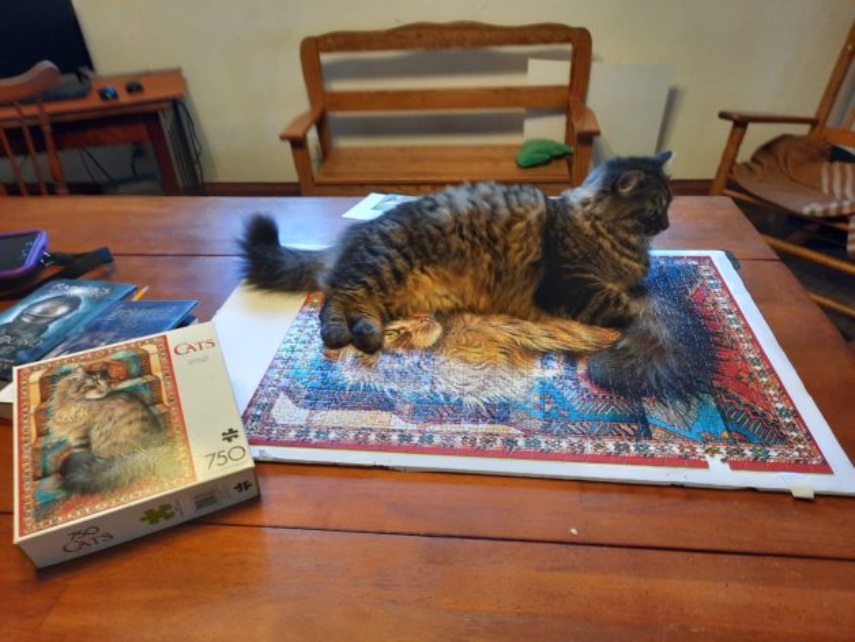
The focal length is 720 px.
Q1. Along the viewing direction, how far away is the blue book at (127, 323), in inches? Round it.
A1. 34 inches

Q2. hey which is further back, the jigsaw puzzle box at (125, 443) or the cat at (481, 254)
A2. the cat

Q3. I need the width of the jigsaw puzzle box at (125, 443). Use inches. Round it.
A3. 7 inches

